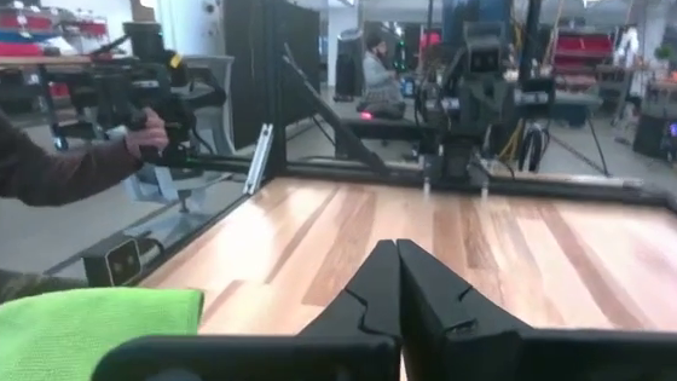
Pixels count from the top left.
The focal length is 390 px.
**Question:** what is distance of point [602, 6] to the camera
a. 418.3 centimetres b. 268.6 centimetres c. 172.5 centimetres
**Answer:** a

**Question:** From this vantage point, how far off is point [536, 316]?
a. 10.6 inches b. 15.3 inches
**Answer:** b

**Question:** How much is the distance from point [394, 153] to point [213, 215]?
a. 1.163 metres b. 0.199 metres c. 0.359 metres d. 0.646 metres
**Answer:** d

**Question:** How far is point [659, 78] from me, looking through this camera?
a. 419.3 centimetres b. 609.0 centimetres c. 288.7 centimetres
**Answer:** a

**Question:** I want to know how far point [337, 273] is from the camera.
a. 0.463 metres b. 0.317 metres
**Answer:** a

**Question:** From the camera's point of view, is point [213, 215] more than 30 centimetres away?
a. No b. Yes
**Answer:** b

